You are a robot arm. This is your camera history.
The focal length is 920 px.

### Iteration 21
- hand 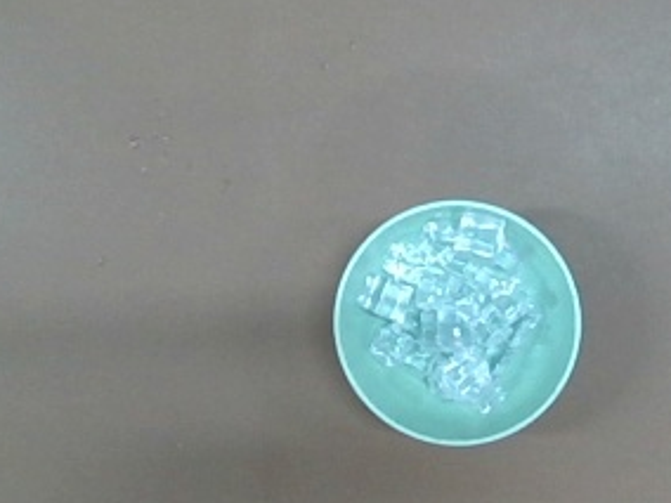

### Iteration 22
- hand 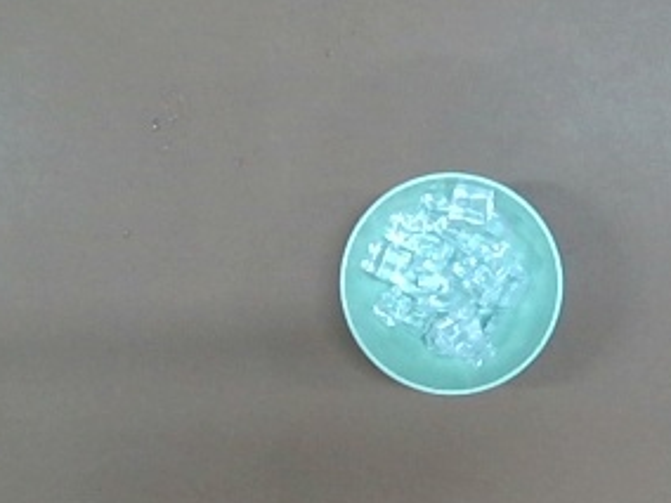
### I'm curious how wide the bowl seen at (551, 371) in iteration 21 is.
136 mm

